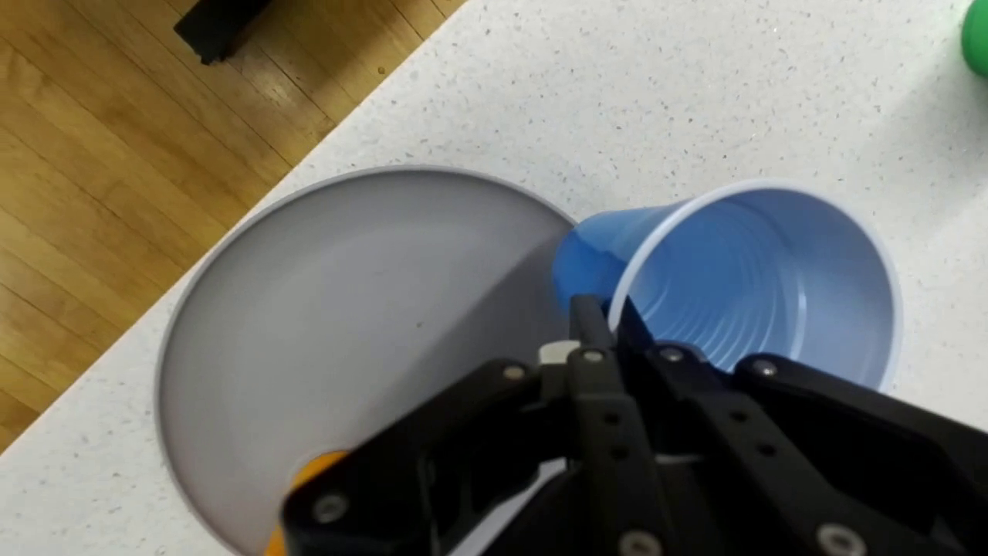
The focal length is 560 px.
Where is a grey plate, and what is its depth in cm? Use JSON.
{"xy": [375, 286], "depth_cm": 30.1}
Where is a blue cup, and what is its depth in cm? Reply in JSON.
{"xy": [752, 272], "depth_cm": 21.1}
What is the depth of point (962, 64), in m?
0.346
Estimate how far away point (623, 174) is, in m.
0.318
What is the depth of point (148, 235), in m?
1.066
